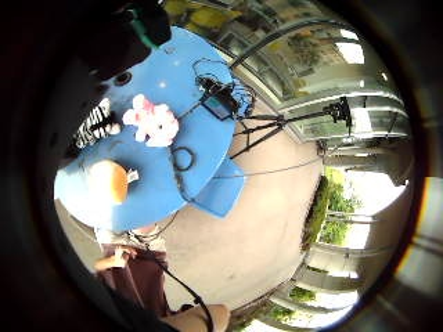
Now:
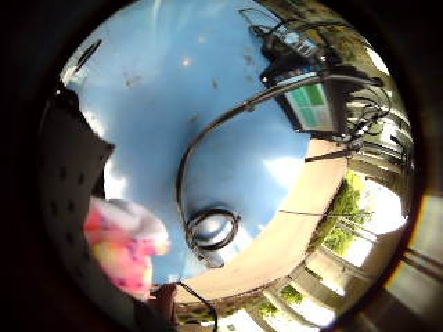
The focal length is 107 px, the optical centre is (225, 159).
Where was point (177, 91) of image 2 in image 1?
[171, 103]
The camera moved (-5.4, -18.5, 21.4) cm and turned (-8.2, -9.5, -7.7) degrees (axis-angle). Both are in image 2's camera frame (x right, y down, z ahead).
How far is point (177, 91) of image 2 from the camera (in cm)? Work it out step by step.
In image 1: (171, 103)
Lens distortion: too large to triangulate
Depth by eye: about 9.3 cm
